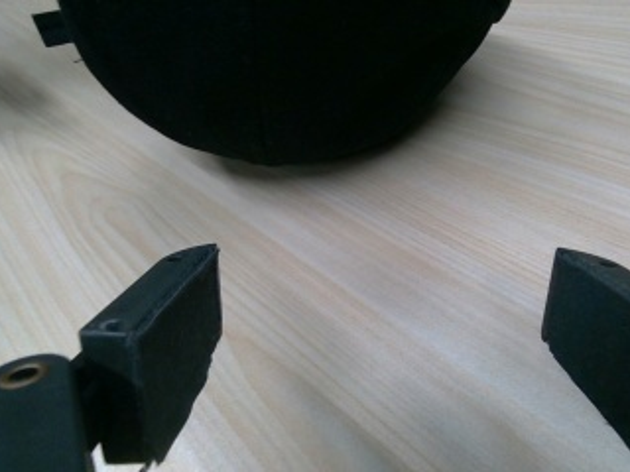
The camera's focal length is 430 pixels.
Query: Depth to the cap near (x=280, y=73), please.
A. 2.8 in B. 11.7 in C. 1.4 in D. 5.7 in
Result: D. 5.7 in
Query: Along the viewing direction, how far away is pixel (x=26, y=345)?
A. 6.7 in B. 4.0 in
Result: A. 6.7 in
Query: The cap near (x=280, y=73) from pixel (x=449, y=136), distance?
A. 0.5 in B. 1.9 in C. 3.7 in D. 1.0 in
Result: C. 3.7 in
